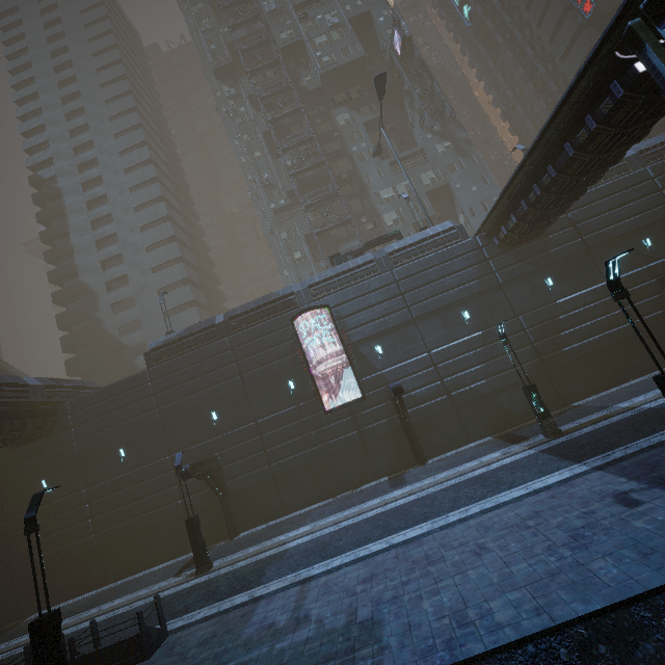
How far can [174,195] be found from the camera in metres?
47.2

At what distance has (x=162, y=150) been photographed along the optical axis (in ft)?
166

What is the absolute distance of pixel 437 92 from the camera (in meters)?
38.8

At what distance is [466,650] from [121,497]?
22750mm

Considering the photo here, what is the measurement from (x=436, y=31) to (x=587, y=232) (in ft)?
259

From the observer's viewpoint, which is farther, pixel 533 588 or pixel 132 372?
pixel 132 372

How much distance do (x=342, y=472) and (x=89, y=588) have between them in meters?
17.3

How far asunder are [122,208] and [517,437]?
4933 cm

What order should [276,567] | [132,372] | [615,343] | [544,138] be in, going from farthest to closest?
[132,372] > [615,343] > [544,138] > [276,567]

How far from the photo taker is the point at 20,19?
51406 millimetres

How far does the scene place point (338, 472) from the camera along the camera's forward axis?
20.5 meters

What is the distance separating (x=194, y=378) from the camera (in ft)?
74.1

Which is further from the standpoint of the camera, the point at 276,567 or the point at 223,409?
the point at 223,409

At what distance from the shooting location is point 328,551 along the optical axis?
12.4 meters

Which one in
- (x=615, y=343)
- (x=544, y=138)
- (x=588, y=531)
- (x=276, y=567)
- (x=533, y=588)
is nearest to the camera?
(x=533, y=588)

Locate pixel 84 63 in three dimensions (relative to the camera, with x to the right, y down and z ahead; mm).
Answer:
(-35845, -38851, 48094)

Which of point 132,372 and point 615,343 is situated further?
point 132,372

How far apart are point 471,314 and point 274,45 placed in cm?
4360

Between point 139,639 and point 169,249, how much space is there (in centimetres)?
3891

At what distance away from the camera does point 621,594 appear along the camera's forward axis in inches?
226

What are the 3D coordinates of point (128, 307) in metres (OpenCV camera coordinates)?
(-24.60, -3.07, 40.06)

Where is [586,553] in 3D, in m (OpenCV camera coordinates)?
(5.39, 4.68, 7.05)

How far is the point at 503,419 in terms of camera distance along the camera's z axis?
65.8 feet
